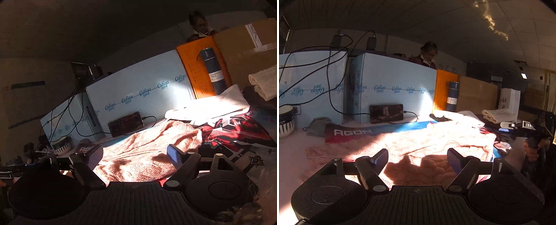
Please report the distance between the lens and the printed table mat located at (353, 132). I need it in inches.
14.7 inches
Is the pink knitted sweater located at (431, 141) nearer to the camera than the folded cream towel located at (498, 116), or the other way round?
The pink knitted sweater
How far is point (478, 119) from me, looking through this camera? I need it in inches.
26.7 inches
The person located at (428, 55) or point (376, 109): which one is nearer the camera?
Point (376, 109)
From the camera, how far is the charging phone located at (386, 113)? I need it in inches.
20.7 inches
